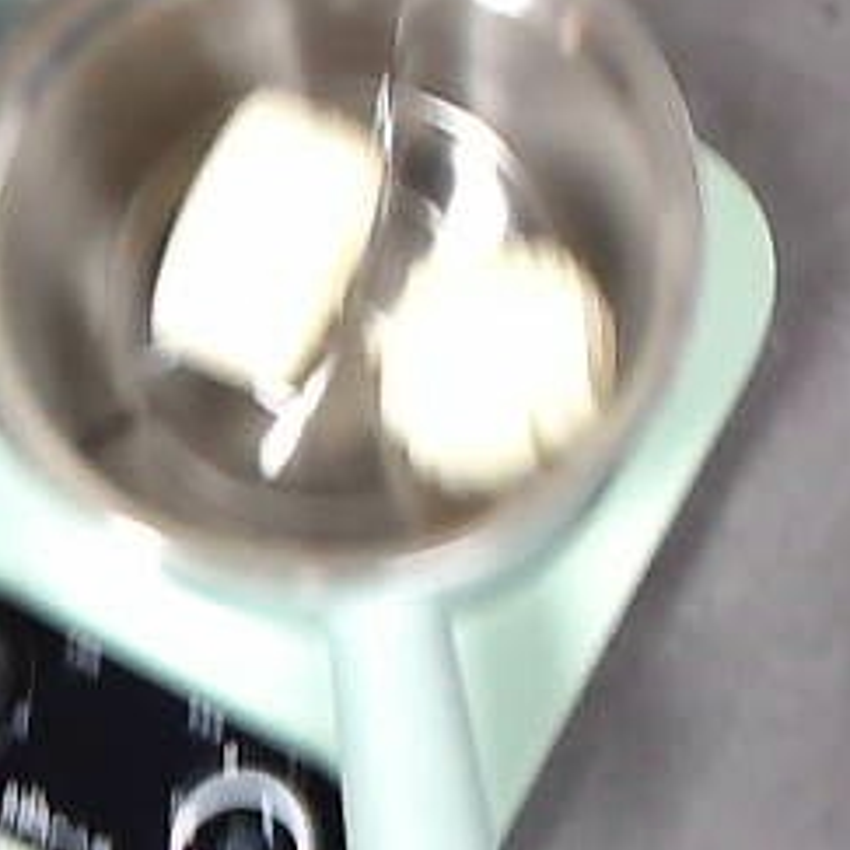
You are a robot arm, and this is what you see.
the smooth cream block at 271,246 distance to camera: 33 centimeters
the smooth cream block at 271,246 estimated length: 6 centimeters
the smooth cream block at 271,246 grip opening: 4 centimeters
